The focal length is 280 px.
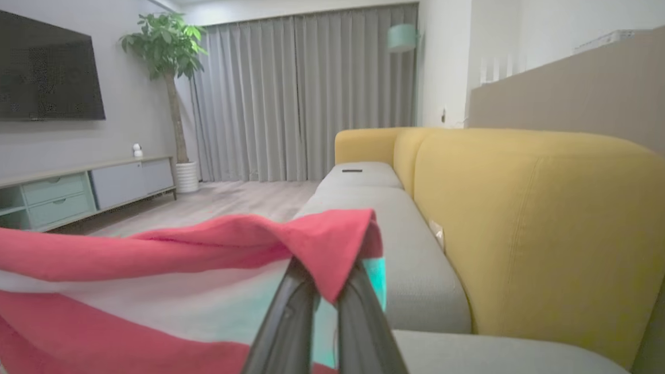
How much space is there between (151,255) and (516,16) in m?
2.042

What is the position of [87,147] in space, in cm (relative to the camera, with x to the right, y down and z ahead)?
(-215.2, -34.9, 238.5)

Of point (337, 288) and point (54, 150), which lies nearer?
point (337, 288)

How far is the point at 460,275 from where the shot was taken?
749 millimetres

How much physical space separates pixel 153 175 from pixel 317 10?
8.615ft

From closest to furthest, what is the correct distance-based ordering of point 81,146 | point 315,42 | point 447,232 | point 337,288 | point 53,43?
point 337,288
point 447,232
point 53,43
point 81,146
point 315,42

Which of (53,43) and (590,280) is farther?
(53,43)

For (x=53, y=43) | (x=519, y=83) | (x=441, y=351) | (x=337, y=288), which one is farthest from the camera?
(x=53, y=43)

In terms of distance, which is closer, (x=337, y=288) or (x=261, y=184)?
(x=337, y=288)

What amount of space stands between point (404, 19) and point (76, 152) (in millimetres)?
3619

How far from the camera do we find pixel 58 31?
2.057 meters

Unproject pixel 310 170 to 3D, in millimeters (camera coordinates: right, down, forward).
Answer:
(-302, -230, 3898)

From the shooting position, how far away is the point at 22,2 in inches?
72.72

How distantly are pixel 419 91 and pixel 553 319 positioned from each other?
3110 millimetres

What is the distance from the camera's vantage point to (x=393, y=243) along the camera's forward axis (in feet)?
2.789

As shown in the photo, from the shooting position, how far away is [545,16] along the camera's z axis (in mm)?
1351

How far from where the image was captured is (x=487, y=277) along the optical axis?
600mm

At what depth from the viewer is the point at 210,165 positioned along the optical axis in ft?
13.228

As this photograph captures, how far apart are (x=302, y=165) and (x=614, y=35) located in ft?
11.060

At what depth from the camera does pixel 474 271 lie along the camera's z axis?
2.166 ft

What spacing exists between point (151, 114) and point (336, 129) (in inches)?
85.64

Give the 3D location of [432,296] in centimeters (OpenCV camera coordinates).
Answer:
(23.1, 25.5, 64.8)

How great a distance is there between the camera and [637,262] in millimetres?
492
